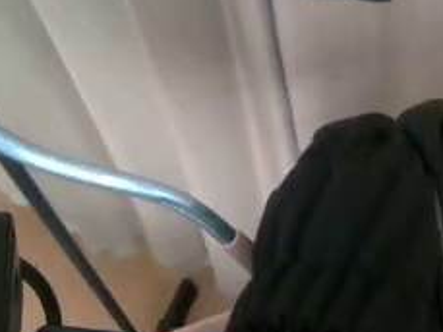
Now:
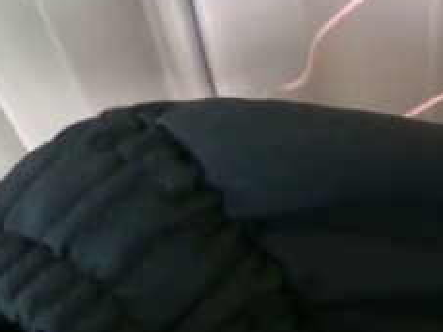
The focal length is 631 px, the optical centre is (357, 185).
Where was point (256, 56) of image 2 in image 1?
[335, 38]
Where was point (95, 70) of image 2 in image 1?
[173, 54]
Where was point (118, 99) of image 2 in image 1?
[195, 75]
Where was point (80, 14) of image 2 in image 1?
out of view
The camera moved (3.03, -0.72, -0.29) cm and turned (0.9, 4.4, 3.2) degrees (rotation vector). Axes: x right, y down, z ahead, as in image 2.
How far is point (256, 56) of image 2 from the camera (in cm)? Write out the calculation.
In image 1: (335, 38)
Lens distortion: small
With the camera's turn undone = (335, 38) rotated by (-0.9, -4.4, -3.2) degrees = (279, 50)
Parallax in x = 279 − 256 = 23 px
Pixels from centre = 279 − 357 = -78 px
Depth = (focal length × move right − pixels from centre × move ahead) ÷ parallax = (631 × 3.03 − (-78) × (-0.29)) ÷ 23 = (1911.93 − 22.62) ÷ 23 = 1889.31 ÷ 23 = 82.1 cm
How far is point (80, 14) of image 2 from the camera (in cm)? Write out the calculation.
In image 1: out of view, so can't triangulate
Estimated depth ≈ 82.1 cm
